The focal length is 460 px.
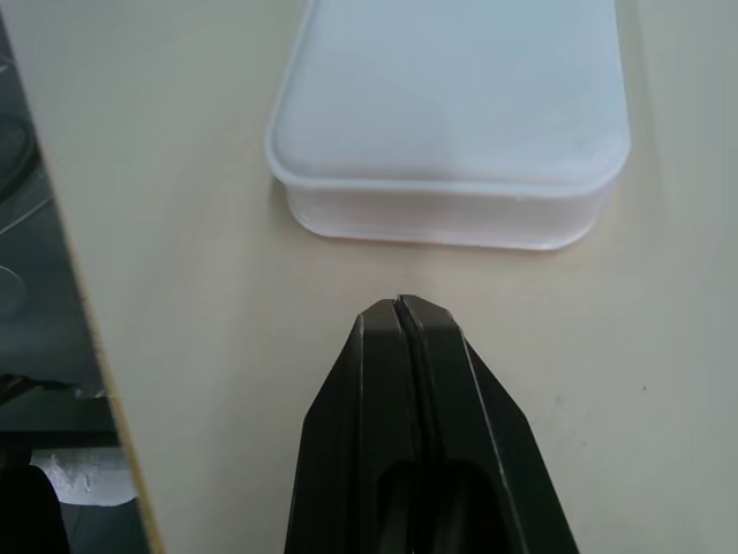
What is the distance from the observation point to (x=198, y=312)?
11.8 centimetres

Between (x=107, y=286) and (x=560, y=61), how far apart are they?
5.12 inches

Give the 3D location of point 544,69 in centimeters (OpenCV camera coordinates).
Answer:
(4.2, -4.8, 10.4)

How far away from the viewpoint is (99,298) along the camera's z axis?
124 millimetres

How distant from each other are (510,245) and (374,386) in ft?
0.20

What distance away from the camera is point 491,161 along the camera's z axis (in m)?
0.09

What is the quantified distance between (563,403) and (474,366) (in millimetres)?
38

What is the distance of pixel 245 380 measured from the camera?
0.11 m

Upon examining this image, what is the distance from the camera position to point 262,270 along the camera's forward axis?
0.396 ft

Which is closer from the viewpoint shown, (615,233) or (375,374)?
(375,374)

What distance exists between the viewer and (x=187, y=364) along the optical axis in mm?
111

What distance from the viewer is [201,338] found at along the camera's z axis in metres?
0.11

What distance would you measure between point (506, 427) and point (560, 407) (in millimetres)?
40

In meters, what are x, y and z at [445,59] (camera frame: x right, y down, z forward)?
(0.020, -0.053, 0.110)

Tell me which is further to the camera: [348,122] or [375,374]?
[348,122]

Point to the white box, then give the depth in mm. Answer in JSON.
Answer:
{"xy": [456, 109], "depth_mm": 102}

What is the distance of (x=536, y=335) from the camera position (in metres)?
0.10
